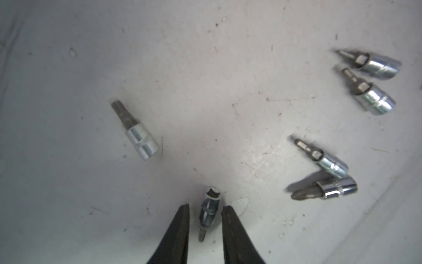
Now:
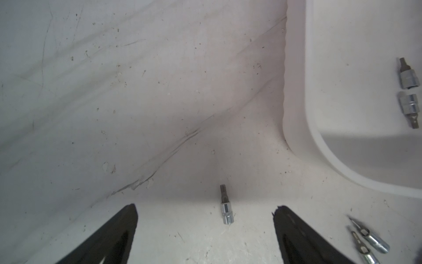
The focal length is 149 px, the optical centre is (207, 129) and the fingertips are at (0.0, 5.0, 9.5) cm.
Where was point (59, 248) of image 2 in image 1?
out of view
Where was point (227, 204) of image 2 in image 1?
[135, 129]
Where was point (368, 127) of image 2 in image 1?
out of view
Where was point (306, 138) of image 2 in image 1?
out of view
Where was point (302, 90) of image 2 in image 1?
out of view
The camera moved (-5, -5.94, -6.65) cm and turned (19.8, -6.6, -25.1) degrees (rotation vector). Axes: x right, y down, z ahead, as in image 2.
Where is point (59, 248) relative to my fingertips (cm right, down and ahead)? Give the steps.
Match in image 1: out of view, so can't triangulate
Depth by eye ≈ 15.8 cm
Right of the camera ≈ -15.9 cm
Down from the camera ≈ 11.9 cm
From the fingertips = (right, down, depth) − fingertips = (-15.9, 11.9, 15.8) − (0.0, 5.0, 9.5) = (-15.9, 6.9, 6.3) cm
Would closing now pinch that exact spot? no
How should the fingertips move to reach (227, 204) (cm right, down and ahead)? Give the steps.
Match in image 1: (135, 129)
Lens distortion: small
Without the rotation = (135, 129) rotated by (-19.8, 6.6, 25.1) degrees = (149, 152)
Shift in x = 149 − 227 = -78 px
Pixels from centre = 149 − 207 = -58 px
Depth = (focal length × move right − pixels from centre × move ahead) ÷ shift = (149 × (-5) − (-58) × (-6.65)) ÷ (-78) = (-745 − 385.7) ÷ (-78) = -1130.7 ÷ (-78) = 14.5 cm
Right of the camera ≈ 1.9 cm
Down from the camera ≈ 6.9 cm
From the fingertips = (right, down, depth) − fingertips = (1.9, 6.9, 14.5) − (0.0, 5.0, 9.5) = (1.9, 1.9, 5.0) cm
Would closing now pinch that exact spot? no
